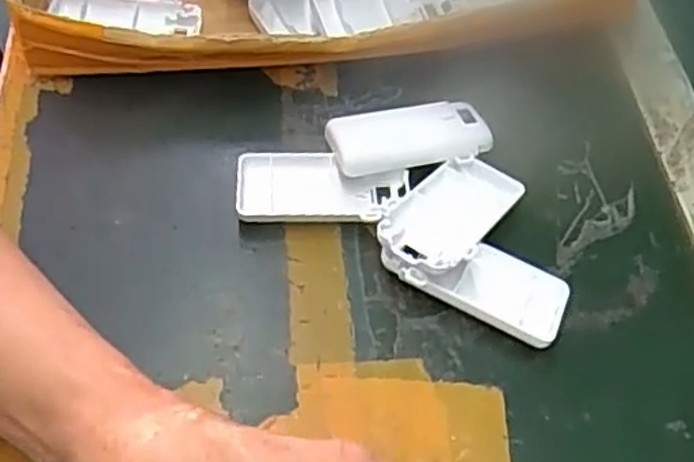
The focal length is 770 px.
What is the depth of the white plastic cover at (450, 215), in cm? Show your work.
Endpoints: (489, 165), (395, 272)
Physical span ≈ 7.7 cm
Span in pixels = √((489 - 395)² + (272 - 165)²) = 142 px
Distance from the camera = focal length · physical span / span in pixels = 770 · 7.7 / 142 = 41.8 cm
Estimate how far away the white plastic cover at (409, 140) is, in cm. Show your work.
Endpoints: (331, 151), (487, 126)
Physical span ≈ 9.3 cm
Span in pixels = √((487 - 331)² + (151 - 126)²) = 158 px
Distance from the camera = focal length · physical span / span in pixels = 770 · 9.3 / 158 = 45.3 cm
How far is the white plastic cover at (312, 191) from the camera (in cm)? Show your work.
Endpoints: (235, 187), (409, 187)
Physical span ≈ 9.9 cm
Span in pixels = 409 - 235 = 174 px
Distance from the camera = focal length · physical span / span in pixels = 770 · 9.9 / 174 = 43.8 cm
